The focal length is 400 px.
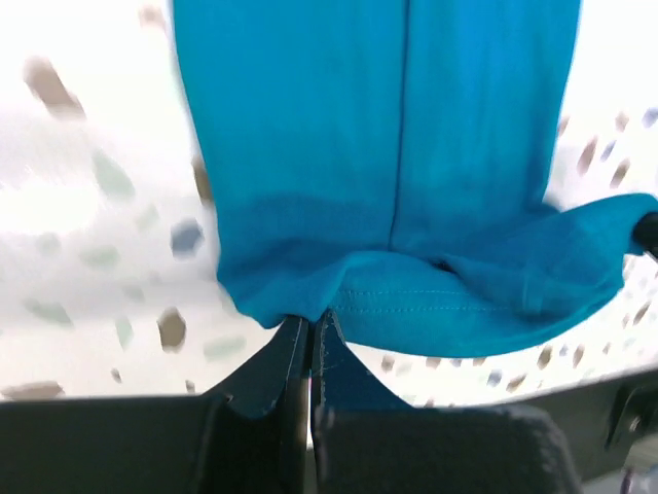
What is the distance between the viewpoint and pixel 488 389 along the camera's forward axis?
29.7 centimetres

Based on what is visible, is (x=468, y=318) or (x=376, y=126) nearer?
(x=468, y=318)

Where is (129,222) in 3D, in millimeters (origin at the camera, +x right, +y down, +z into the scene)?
(-86, -11, 165)

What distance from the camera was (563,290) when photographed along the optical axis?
168 millimetres

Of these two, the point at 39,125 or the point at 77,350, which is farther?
the point at 77,350

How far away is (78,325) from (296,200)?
109 millimetres

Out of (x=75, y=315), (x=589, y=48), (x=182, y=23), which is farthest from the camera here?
(x=589, y=48)

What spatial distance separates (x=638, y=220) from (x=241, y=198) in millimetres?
182

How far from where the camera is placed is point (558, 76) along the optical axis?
0.22 meters

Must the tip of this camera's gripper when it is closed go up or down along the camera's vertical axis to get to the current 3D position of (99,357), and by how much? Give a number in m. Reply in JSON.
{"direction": "down", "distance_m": 0.024}

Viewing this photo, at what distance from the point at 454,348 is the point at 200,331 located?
11.8 centimetres

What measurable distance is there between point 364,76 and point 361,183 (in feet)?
0.16

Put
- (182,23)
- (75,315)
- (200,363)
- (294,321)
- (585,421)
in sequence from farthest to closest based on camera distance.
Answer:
(585,421) → (200,363) → (75,315) → (182,23) → (294,321)

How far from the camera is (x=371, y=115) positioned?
19.0 cm

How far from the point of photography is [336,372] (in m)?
0.09

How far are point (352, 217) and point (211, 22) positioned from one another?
4.08 inches

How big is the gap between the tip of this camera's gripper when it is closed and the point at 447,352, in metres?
0.06

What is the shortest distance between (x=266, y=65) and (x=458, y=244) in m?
0.14

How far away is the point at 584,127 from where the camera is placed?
0.25 metres

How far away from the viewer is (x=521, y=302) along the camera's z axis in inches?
6.66

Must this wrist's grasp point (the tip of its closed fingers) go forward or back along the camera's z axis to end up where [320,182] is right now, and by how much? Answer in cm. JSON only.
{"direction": "forward", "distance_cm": 4.3}

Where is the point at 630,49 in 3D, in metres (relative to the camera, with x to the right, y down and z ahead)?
(0.179, -0.121, 0.240)

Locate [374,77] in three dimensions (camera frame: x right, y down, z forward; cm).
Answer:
(1.8, -8.0, 18.4)

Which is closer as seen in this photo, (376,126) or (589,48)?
(376,126)

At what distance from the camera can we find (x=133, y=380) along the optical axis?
7.40 inches

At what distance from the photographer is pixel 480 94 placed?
0.682 ft

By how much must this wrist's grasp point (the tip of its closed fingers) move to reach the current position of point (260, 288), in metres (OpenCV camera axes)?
(-0.025, -0.007, 0.030)
